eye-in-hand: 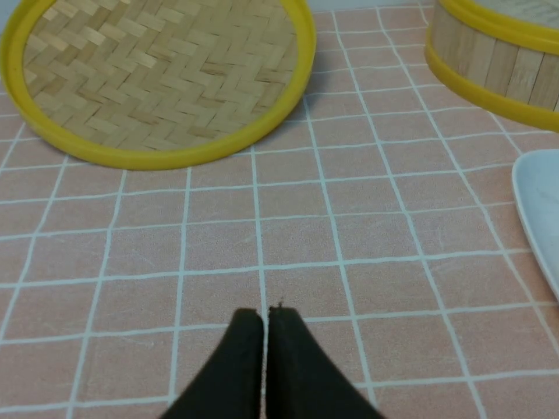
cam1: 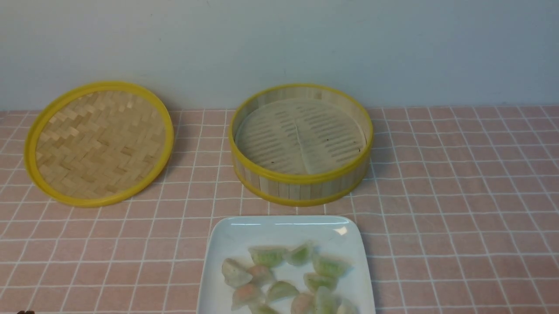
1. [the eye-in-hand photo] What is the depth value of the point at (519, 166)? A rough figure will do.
approx. 33cm
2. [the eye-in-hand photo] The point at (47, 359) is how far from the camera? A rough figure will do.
approx. 26cm
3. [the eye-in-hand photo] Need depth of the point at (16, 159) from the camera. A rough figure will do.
approx. 39cm
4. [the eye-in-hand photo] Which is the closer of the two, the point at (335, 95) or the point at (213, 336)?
the point at (213, 336)
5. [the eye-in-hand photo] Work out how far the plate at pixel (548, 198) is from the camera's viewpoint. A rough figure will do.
approx. 33cm
